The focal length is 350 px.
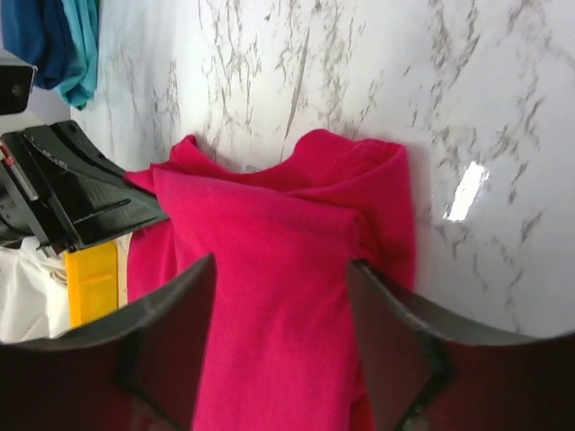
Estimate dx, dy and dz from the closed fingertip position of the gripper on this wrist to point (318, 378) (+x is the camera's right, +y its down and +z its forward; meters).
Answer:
(0.016, 0.050, 0.003)

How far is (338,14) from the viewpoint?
15.0 centimetres

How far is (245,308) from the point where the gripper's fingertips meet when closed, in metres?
0.051

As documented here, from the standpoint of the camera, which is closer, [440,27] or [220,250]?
[440,27]

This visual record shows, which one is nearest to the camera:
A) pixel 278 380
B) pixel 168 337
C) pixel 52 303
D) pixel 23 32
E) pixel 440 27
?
pixel 168 337

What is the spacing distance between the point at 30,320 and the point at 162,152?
0.370 m

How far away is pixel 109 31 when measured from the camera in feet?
1.303

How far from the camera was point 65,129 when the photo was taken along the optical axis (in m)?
0.282

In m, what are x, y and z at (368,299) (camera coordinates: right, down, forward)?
(0.027, 0.027, 0.115)

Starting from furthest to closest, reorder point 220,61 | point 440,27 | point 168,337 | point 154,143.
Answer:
point 154,143 → point 220,61 → point 440,27 → point 168,337

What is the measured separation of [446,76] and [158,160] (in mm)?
269

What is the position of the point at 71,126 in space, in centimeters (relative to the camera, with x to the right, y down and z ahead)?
(-18.0, -7.6, 29.2)

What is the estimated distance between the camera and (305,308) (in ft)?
0.529

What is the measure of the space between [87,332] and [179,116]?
23.6cm

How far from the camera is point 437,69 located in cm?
12.1

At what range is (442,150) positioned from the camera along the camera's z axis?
0.404ft

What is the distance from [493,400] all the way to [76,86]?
555 millimetres

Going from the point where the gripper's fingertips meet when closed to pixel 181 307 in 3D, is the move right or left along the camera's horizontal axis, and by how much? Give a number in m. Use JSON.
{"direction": "left", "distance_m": 0.028}

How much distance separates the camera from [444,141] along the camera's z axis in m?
0.122

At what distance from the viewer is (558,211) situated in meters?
0.099

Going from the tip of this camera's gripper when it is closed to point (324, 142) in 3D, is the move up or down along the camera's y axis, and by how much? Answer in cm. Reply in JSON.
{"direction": "up", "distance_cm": 5.4}

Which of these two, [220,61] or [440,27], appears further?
[220,61]

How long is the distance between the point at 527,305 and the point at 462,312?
0.021 m

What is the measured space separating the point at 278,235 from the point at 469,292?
0.268 feet

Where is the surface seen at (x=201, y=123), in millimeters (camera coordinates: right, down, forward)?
(-61, -67, 253)

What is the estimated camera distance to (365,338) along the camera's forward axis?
0.395 feet

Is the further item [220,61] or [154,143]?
[154,143]
